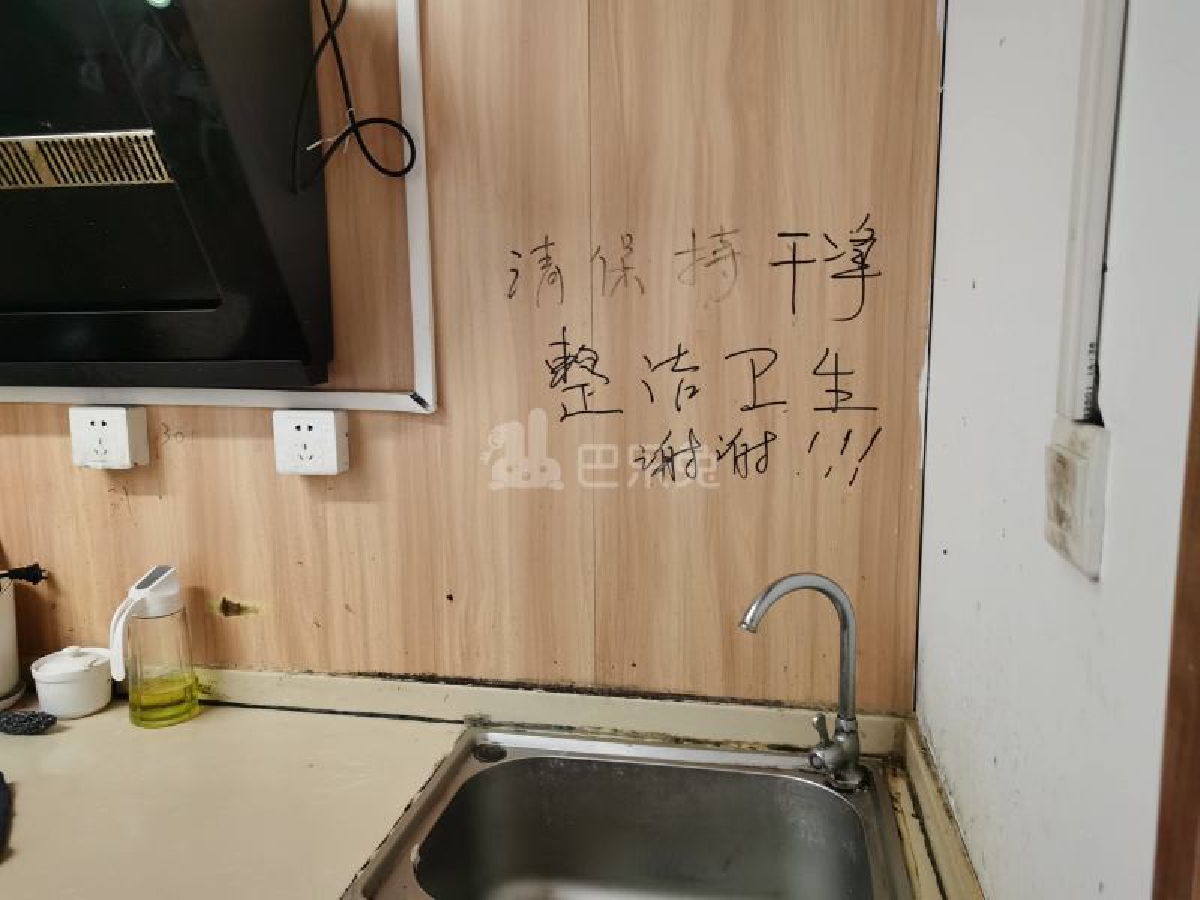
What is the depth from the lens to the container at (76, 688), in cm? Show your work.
Edges: (32, 680), (112, 680)
Actual size across the view ≈ 11.4 cm
Size in pixels = 112 - 32 = 80 px
Focal length ≈ 940 px
Distance = focal length · actual size / size in pixels = 940 · 11.4 / 80 = 133.9 cm
